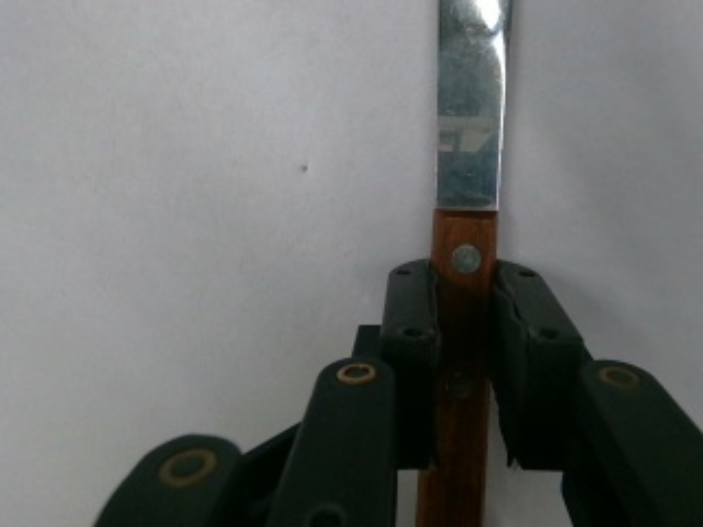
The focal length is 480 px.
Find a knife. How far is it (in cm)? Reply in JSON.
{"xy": [473, 53], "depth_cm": 8.2}
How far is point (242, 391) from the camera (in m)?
0.11
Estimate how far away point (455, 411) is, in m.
0.09
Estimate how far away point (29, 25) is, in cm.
9.5
